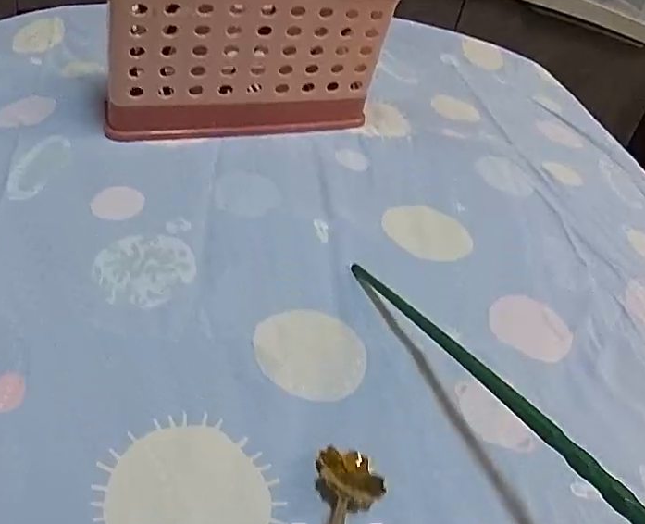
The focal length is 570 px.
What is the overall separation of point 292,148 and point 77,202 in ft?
0.469

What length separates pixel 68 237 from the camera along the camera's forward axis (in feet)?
0.897

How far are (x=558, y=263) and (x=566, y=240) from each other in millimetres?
32

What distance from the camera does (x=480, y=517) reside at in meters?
0.200

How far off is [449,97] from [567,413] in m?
0.329

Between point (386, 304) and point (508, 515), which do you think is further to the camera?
point (386, 304)

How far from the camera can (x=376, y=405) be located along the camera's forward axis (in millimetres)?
231

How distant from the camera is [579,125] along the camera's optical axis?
1.754 feet

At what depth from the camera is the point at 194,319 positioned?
0.812 feet

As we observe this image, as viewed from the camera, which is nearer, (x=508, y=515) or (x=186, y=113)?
(x=508, y=515)

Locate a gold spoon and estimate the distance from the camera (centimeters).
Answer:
[347, 496], 19.3 centimeters

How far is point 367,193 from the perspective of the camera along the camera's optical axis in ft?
1.137

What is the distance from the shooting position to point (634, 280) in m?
0.347

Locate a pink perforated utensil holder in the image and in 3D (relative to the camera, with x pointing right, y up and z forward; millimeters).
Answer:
[248, 33], at (-45, 142, 330)

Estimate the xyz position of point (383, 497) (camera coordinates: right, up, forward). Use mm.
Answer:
(23, -88, 200)

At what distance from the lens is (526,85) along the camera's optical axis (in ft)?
1.888

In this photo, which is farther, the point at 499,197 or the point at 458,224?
the point at 499,197

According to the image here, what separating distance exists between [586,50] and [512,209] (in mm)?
818

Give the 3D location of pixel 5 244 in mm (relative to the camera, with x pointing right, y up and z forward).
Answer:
(-162, 17, 263)

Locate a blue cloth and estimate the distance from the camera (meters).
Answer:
(12, 311), 0.232 meters
